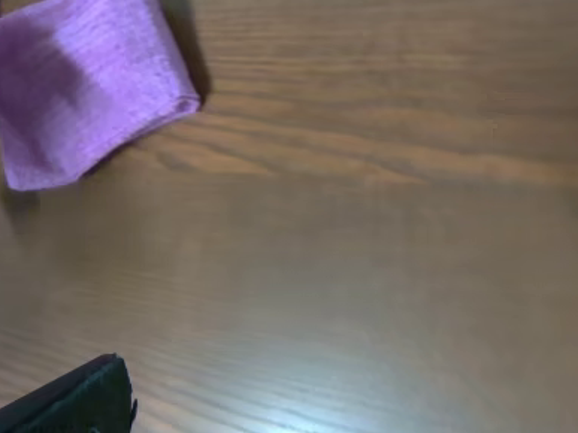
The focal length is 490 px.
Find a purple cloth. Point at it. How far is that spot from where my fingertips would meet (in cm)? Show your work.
Where the fingertips would meet: at (357, 391), depth ≈ 9.5 cm
Purple cloth: at (72, 70), depth ≈ 35.9 cm
Ahead = object depth - fingertip depth = 35.9 - 9.5 = 26.4 cm
Right of the fingertips ≈ -21.3 cm
Down from the fingertips ≈ -14.1 cm
Distance = sqrt(ahead^2 + right^2 + down^2) = sqrt(26.4^2 + (-21.3)^2 + (-14.1)^2) = 36.7 cm
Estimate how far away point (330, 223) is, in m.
0.316
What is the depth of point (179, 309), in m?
0.336
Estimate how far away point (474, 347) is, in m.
0.274
